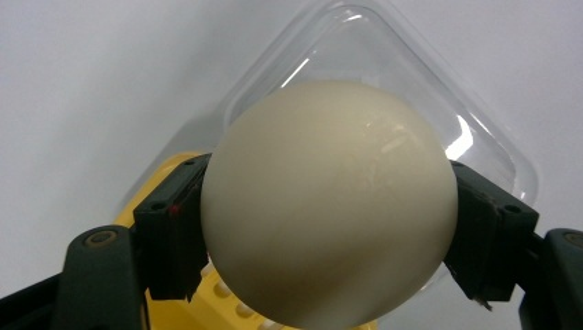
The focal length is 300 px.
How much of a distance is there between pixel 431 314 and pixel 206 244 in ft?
0.488

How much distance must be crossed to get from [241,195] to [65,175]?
0.539 feet

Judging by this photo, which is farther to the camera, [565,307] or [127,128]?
[127,128]

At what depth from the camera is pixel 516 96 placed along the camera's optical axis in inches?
5.57

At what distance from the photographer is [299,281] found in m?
0.075

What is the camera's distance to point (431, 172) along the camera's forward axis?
73 mm

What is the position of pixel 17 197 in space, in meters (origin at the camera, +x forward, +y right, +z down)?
(0.188, -0.174, 0.020)

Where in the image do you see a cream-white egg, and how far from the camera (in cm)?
[329,202], 7.1 cm

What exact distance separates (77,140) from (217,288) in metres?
0.119

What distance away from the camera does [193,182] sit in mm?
82

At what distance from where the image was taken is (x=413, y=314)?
170 mm

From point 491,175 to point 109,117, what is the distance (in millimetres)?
209

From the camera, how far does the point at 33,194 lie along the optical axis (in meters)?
0.186

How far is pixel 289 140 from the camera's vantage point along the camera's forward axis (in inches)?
2.83

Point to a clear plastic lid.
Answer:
[440,117]

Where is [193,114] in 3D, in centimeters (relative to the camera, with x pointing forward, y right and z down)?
(16.3, -5.4, -2.8)

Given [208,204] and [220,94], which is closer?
[208,204]

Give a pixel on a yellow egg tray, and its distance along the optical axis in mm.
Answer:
(227, 303), 172 mm

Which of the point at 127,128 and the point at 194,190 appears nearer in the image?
the point at 194,190

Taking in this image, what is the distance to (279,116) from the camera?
0.245 ft
